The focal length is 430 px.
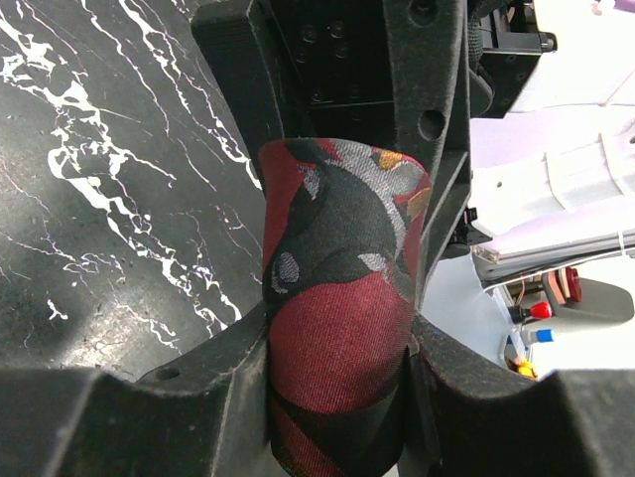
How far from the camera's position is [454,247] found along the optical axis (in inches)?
18.80

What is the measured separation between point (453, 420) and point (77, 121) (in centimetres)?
33.3

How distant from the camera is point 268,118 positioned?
0.490ft

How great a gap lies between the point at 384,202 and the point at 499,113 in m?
0.221

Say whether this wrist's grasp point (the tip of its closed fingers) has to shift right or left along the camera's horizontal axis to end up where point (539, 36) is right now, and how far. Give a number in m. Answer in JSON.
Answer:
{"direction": "right", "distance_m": 0.117}

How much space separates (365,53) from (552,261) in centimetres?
74.9

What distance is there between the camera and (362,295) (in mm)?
84

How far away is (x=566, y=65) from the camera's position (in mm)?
238

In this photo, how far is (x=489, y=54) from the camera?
0.740 ft

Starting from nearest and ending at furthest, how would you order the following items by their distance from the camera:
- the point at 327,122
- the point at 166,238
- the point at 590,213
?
1. the point at 327,122
2. the point at 166,238
3. the point at 590,213

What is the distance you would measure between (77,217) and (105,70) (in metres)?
0.120

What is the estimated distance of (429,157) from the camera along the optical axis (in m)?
0.136

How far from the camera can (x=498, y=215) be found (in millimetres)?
433

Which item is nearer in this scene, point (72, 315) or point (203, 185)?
point (72, 315)

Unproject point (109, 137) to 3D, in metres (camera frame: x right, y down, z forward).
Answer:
(-0.153, -0.074, 0.326)

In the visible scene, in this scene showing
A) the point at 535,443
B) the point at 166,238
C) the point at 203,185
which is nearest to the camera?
the point at 535,443

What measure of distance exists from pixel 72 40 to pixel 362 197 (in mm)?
332

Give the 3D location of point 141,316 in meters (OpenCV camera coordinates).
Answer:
(-0.125, 0.056, 0.313)

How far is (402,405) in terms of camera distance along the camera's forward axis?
0.098 meters

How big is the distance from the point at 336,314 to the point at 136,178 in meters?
0.292

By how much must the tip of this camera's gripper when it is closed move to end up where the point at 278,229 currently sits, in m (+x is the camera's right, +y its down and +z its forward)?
(-0.015, -0.021, -0.057)

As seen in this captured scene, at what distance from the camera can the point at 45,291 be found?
0.272 metres

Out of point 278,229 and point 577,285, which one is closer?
point 278,229

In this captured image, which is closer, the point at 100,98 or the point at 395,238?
the point at 395,238

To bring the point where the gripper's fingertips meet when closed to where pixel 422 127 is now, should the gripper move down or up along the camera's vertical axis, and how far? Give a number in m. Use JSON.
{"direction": "up", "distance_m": 0.054}

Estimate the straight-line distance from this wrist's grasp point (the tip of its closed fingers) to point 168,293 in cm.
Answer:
21.9

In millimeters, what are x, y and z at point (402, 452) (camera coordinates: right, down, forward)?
(21, 52, 101)
